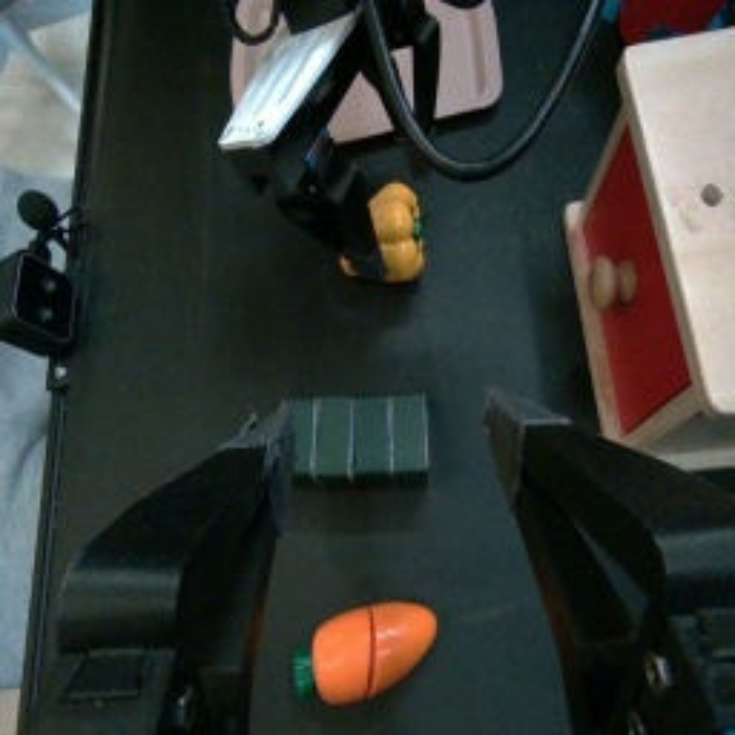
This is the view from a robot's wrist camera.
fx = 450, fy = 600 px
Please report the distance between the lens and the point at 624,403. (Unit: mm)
The depth is 273 millimeters.
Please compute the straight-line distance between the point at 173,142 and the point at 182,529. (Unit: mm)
It comes to 388 millimeters.
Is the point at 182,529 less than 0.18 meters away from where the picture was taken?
Yes.
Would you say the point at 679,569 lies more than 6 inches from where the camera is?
No.
